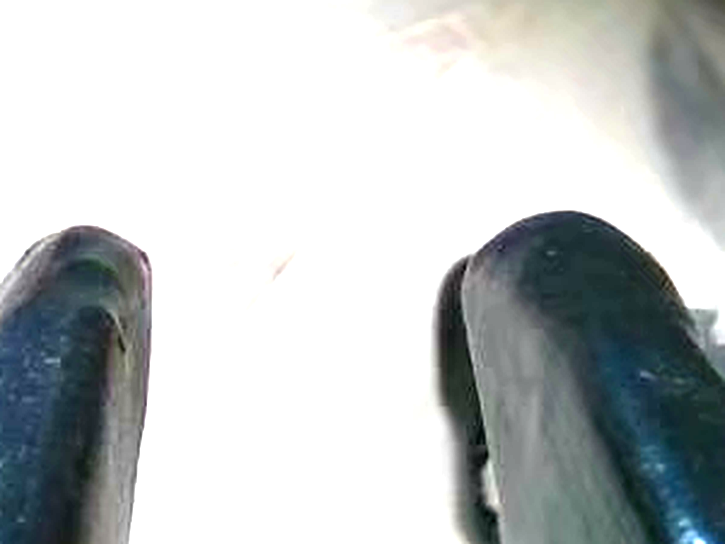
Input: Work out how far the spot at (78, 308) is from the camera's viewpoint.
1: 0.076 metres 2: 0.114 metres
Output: 1
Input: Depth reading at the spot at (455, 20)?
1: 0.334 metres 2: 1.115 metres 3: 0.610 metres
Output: 3
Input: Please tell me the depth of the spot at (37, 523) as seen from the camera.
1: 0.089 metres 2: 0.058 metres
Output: 2
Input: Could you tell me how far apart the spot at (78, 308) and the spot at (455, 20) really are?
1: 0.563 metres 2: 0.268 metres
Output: 1
